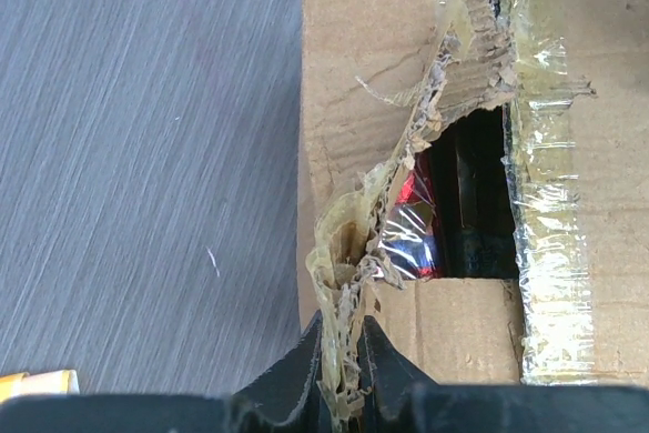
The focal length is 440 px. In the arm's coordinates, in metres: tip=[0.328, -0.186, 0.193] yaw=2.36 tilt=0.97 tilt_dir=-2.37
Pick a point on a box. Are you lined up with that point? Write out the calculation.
Box: pixel (635, 165)
Going straight down, the gripper lands at: (339, 314)
Error right in the picture: about 0.109 m
Error up in the picture: about 0.059 m
Picture right, in the arm's axes = (cos(yaw), sin(yaw)) = (cos(2.36), sin(2.36)) = (-0.710, 0.704)
Picture up, in the arm's axes = (-sin(yaw), cos(yaw)) = (-0.704, -0.710)
Move = error right * picture right + error up * picture up = 0.109 * (-0.710, 0.704) + 0.059 * (-0.704, -0.710) = (-0.119, 0.035) m
Goal = tip + move = (0.328, -0.186) + (-0.119, 0.035) = (0.209, -0.151) m
Distance to move = sqrt((-0.119)^2 + 0.035^2) = 0.124 m
Lined up (within 0.02 m)? 0.124 >= 0.02, so no
